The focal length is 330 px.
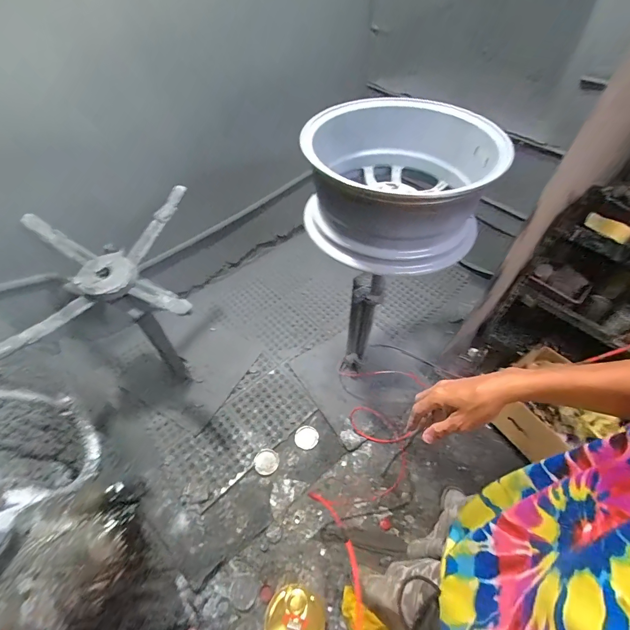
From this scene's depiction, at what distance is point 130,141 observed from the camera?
1452 millimetres

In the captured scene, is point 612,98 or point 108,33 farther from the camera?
point 108,33

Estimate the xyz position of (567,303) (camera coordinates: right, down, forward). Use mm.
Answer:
(956, -45, 1238)

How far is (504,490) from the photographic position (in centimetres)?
43.1

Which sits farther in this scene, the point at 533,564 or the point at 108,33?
the point at 108,33

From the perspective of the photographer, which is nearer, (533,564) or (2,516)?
(533,564)

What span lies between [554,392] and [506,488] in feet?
0.467

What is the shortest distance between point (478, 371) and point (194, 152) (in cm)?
177.3

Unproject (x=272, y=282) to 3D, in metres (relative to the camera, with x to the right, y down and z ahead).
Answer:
(-0.261, -0.201, 2.013)

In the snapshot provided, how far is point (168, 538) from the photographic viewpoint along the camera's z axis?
1.146 m

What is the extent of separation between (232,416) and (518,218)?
1551mm

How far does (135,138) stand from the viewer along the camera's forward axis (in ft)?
4.751

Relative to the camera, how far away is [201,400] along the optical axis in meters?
1.515

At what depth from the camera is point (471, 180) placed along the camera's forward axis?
83.9 centimetres

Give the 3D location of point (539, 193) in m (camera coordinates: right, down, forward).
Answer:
(0.896, -0.484, 1.306)

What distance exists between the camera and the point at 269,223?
2065 mm

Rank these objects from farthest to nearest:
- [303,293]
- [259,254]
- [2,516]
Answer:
[259,254] → [303,293] → [2,516]

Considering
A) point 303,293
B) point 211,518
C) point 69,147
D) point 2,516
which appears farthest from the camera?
point 303,293

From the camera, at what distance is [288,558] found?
45.31 inches

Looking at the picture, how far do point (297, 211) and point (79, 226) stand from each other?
1159mm

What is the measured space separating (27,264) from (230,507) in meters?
1.511

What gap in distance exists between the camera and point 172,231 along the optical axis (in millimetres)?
1915

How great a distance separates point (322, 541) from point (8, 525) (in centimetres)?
99.1
